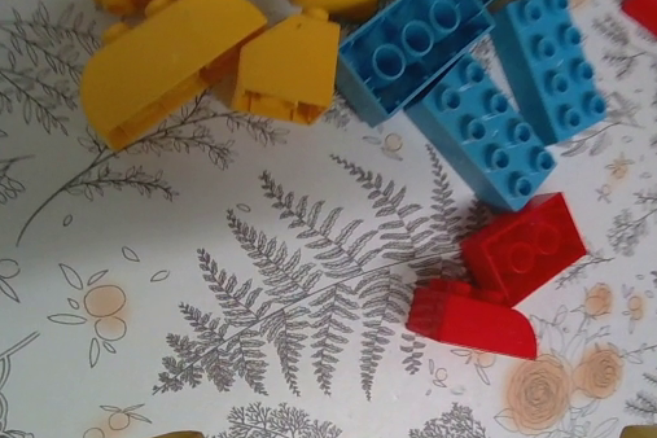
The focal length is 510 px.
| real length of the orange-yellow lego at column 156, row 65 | 0.060 meters |
